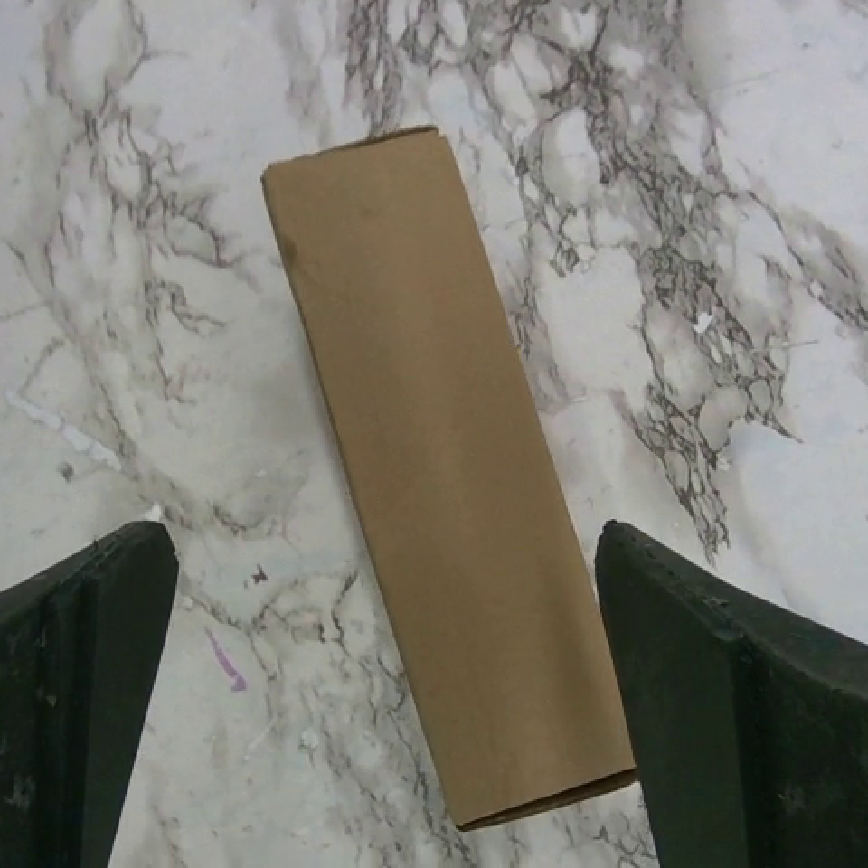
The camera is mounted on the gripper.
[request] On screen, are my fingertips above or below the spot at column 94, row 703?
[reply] Above
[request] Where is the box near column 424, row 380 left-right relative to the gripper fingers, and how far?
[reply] Right: 0.4 inches
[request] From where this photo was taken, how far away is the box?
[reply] ~8.0 inches
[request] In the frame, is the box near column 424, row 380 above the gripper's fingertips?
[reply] Yes
